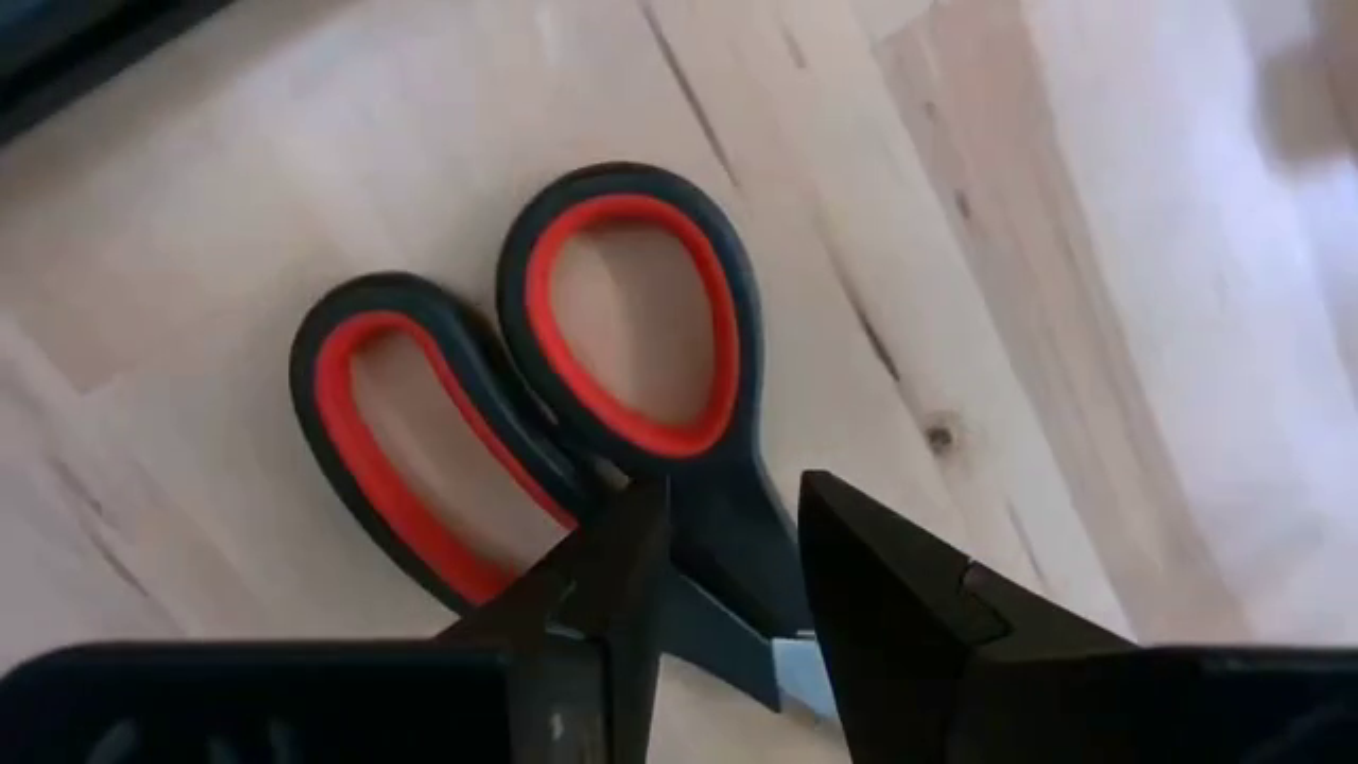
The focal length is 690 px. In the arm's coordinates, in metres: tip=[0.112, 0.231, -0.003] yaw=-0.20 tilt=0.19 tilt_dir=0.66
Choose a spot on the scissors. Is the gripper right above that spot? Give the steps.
Scissors: pixel (548, 421)
Going straight down, the gripper lands at: (742, 499)
Offset right in the picture ≈ -0.030 m
Offset up in the picture ≈ 0.014 m
Picture right, in the arm's axes = (cos(yaw), sin(yaw)) = (cos(-0.20), sin(-0.20)) = (0.980, -0.199)
Picture up, in the arm's axes = (-sin(yaw), cos(yaw)) = (0.199, 0.980)
Move = offset right × picture right + offset up × picture up = -0.030 × (0.980, -0.199) + 0.014 × (0.199, 0.980) = (-0.027, 0.020) m
New position = tip + move = (0.112, 0.231) + (-0.027, 0.020) = (0.085, 0.251) m
Distance to move = √((-0.027)² + 0.020²) = 0.034 m
Lined up (within 0.02 m)? 0.034 ≥ 0.02, so no
